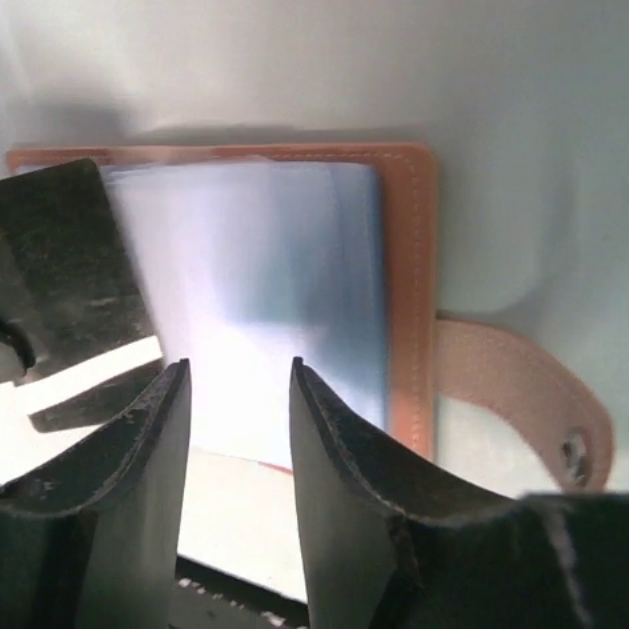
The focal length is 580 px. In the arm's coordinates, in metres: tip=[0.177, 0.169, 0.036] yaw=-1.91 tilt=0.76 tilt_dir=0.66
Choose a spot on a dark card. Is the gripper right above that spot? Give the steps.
Dark card: at (48, 268)
Going straight down, the gripper lands at: (277, 345)
Error right in the picture ≈ -0.073 m
Error up in the picture ≈ 0.010 m
Picture right, in the arm's axes = (cos(yaw), sin(yaw)) = (cos(-1.91), sin(-1.91)) = (-0.333, -0.943)
Picture up, in the arm's axes = (-sin(yaw), cos(yaw)) = (0.943, -0.333)
Move = error right · picture right + error up · picture up = -0.073 · (-0.333, -0.943) + 0.010 · (0.943, -0.333) = (0.034, 0.066) m
Goal = tip + move = (0.177, 0.169) + (0.034, 0.066) = (0.211, 0.235) m
Distance to move = √(0.034² + 0.066²) = 0.074 m
Lined up (within 0.02 m)? 0.074 ≥ 0.02, so no
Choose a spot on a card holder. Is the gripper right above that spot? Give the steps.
Card holder: at (261, 283)
Going straight down, the gripper lands at: (277, 345)
Error right in the picture ≈ -0.005 m
Error up in the picture ≈ 0.018 m
Picture right, in the arm's axes = (cos(yaw), sin(yaw)) = (cos(-1.91), sin(-1.91)) = (-0.333, -0.943)
Picture up, in the arm's axes = (-sin(yaw), cos(yaw)) = (0.943, -0.333)
Move = error right · picture right + error up · picture up = -0.005 · (-0.333, -0.943) + 0.018 · (0.943, -0.333) = (0.019, -0.001) m
Goal = tip + move = (0.177, 0.169) + (0.019, -0.001) = (0.196, 0.168) m
Distance to move = √(0.019² + (-0.001)²) = 0.019 m
Lined up (within 0.02 m)? 0.019 < 0.02, so yes
